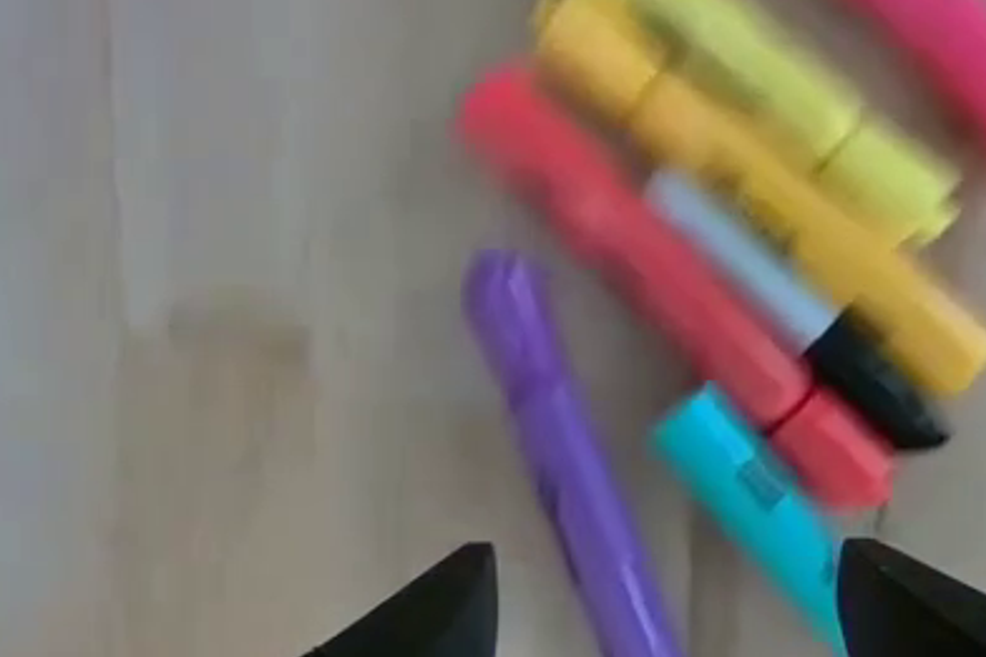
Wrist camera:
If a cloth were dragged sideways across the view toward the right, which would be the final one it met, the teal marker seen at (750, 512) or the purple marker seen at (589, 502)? the teal marker
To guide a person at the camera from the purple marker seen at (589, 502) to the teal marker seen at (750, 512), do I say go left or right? right
